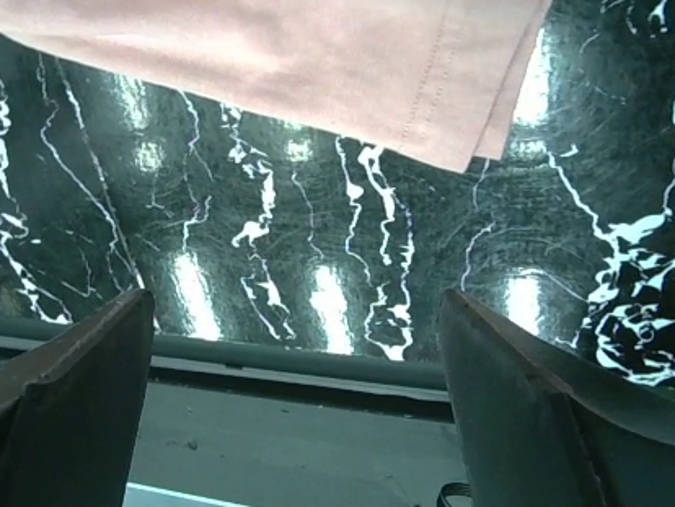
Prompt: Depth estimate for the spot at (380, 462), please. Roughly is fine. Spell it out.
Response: Three hundred eighty-five millimetres

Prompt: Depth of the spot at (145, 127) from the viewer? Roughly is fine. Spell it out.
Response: Two hundred eighty millimetres

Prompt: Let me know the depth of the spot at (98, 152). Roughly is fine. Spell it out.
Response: Two hundred ninety-five millimetres

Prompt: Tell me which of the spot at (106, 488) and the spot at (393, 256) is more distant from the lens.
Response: The spot at (393, 256)

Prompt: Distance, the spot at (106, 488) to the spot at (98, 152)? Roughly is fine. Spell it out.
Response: Two hundred fourteen millimetres

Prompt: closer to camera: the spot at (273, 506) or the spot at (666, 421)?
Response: The spot at (666, 421)

